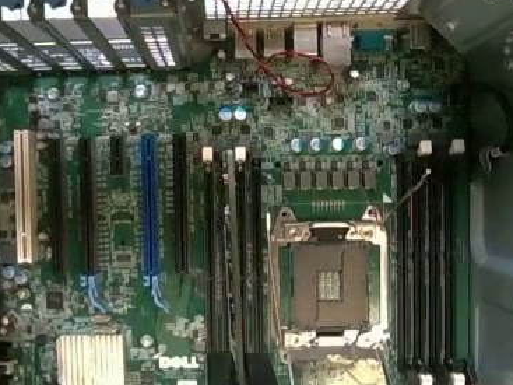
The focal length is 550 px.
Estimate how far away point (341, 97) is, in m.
0.358
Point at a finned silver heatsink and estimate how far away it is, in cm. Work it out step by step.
Position in the image: (88, 364)
Opposite edges: (58, 364), (125, 364)
Apparent size = 125 − 58 = 67 px
Actual size ≈ 4.4 cm
Distance from the camera = focal length × actual size / apparent size = 550 × 4.4 / 67 = 36.1 cm
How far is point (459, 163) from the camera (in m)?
0.352
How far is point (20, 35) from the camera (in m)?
0.281
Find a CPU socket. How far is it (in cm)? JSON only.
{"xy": [326, 283], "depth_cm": 36.1}
